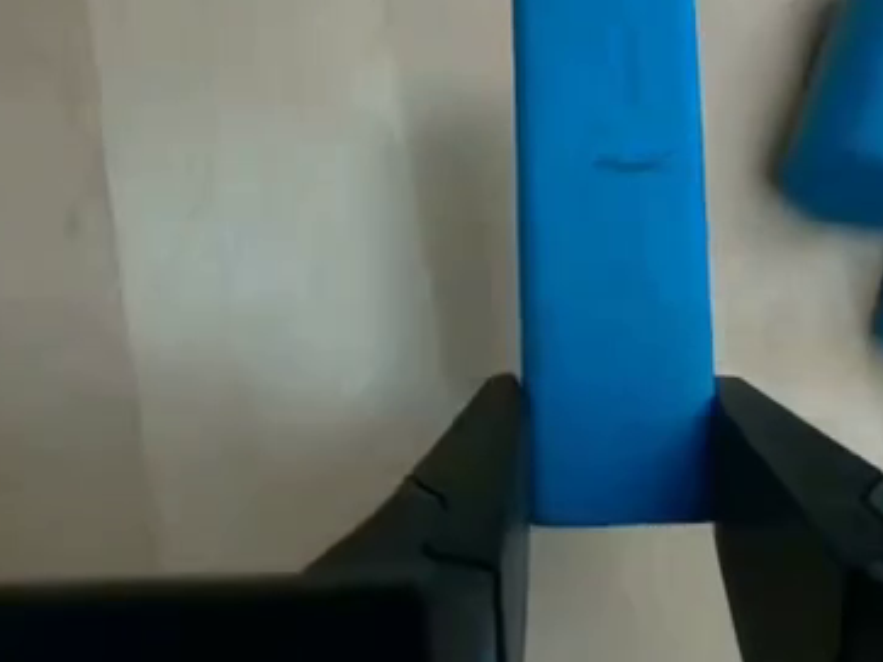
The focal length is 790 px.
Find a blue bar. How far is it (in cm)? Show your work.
Pixel: (609, 98)
Edge pixels: (519, 241), (707, 232)
Size in the image = √((707 − 519)² + (241 − 232)²) = 188 px
Physical size ≈ 2.4 cm
Distance = focal length × physical size / size in the image = 790 × 2.4 / 188 = 10.1 cm
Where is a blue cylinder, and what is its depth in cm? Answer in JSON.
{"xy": [862, 174], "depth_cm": 14.8}
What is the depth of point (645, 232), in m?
0.099
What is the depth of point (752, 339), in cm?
15.9
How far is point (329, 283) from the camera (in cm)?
12.6
